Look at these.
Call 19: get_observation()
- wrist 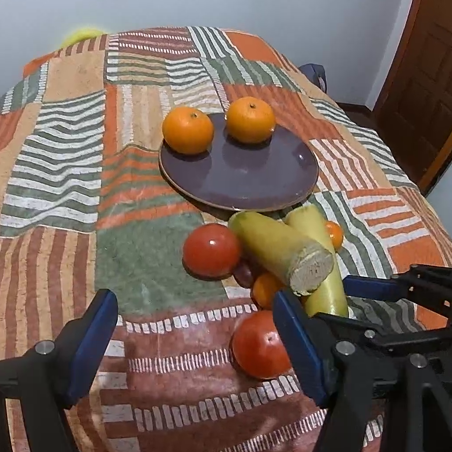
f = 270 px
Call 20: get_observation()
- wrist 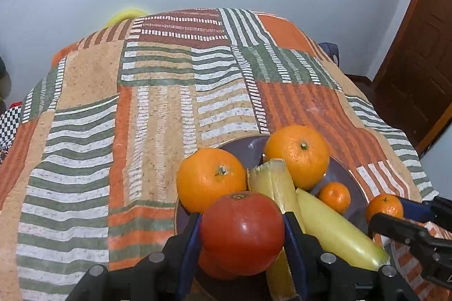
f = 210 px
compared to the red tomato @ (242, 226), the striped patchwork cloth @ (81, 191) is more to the left in this shot.
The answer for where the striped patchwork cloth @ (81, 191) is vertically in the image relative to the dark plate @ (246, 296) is up.
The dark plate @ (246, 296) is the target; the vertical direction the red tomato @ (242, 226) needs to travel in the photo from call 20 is down.
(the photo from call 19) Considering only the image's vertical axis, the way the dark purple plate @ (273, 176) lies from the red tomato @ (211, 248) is up.
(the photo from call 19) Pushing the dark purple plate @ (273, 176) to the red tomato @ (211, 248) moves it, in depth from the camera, closer
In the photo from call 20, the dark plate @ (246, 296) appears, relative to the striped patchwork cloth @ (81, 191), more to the right.
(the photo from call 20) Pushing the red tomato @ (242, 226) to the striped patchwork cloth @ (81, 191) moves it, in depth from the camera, farther
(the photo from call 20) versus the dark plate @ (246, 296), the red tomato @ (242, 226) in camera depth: closer
